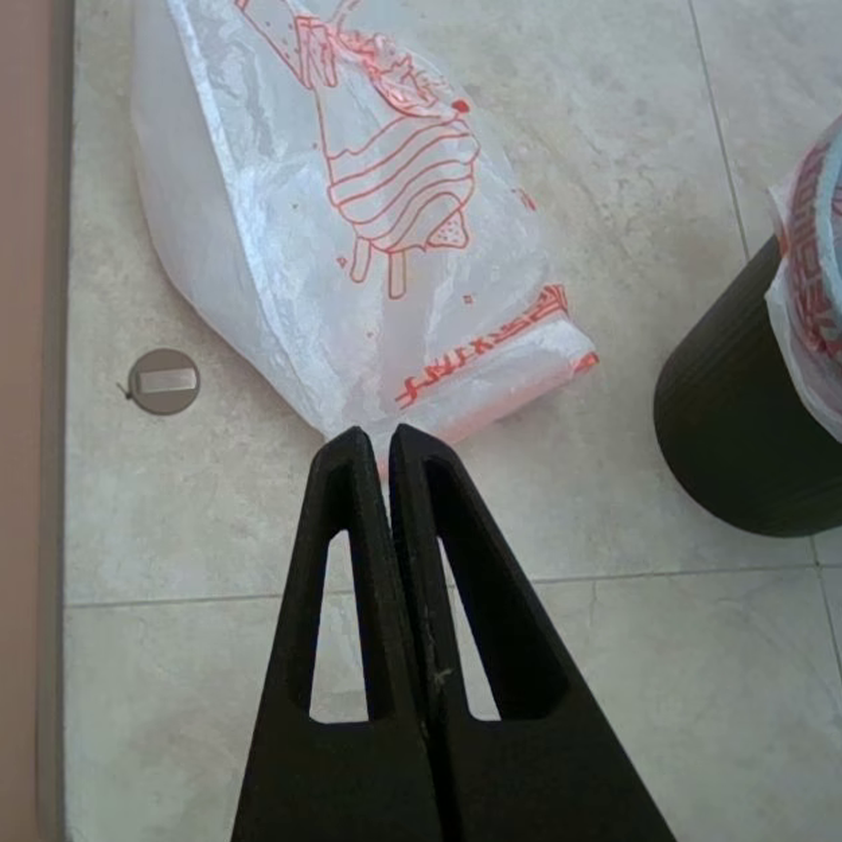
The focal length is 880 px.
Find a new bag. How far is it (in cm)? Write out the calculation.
Location: (363, 227)
Opposite edges: (172, 284), (494, 123)
Apparent size = sqrt((494 - 172)^2 + (284 - 123)^2) = 360 px
Actual size: about 29.8 cm
Depth = focal length * actual size / apparent size = 880 * 29.8 / 360 = 72.8 cm
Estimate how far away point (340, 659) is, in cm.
66.7
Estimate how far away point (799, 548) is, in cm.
71.6
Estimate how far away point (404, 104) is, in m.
0.699
